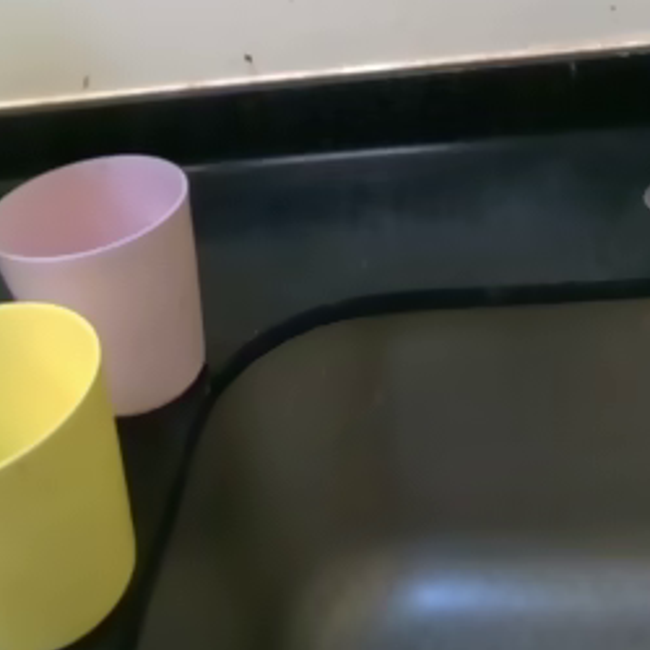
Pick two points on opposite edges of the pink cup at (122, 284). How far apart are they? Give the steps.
Real size ≈ 6.5 cm
Edges: (17, 296), (196, 277)
Apparent size = sqrt((196 - 17)^2 + (296 - 277)^2) = 180 px
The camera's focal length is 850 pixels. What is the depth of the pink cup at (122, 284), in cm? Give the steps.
Distance from the camera = focal length * real size / apparent size = 850 * 6.5 / 180 = 30.7 cm
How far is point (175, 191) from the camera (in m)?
0.327
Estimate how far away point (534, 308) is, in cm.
37.8
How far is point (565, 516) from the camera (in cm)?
42.8
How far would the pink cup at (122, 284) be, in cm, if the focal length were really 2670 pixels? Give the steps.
Distance from the camera = focal length * real size / apparent size = 2670 * 6.5 / 180 = 96.4 cm
